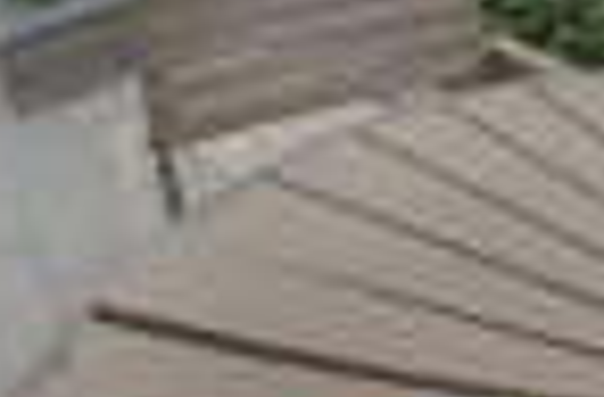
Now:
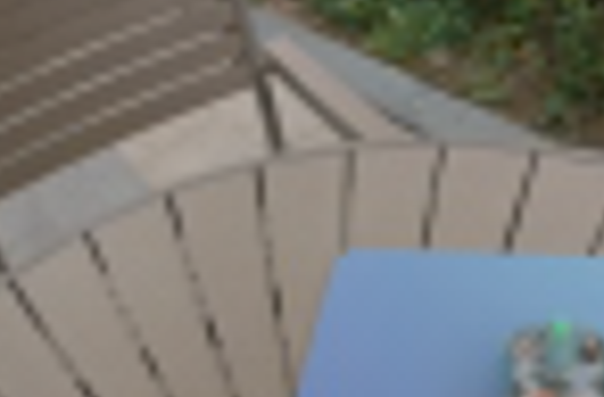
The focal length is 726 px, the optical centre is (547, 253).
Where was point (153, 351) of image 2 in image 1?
[585, 186]
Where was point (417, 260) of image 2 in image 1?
out of view
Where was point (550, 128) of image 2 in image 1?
out of view
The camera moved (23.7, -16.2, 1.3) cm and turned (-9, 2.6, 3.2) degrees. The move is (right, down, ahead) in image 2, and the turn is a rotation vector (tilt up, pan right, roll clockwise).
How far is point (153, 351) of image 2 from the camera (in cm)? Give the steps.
Same point in image 1: (585, 186)
Lens distortion: too large to triangulate
Estimated depth ≈ 38.9 cm
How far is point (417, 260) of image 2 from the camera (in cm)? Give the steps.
Same point in image 1: out of view, so can't triangulate
Estimated depth ≈ 44.7 cm
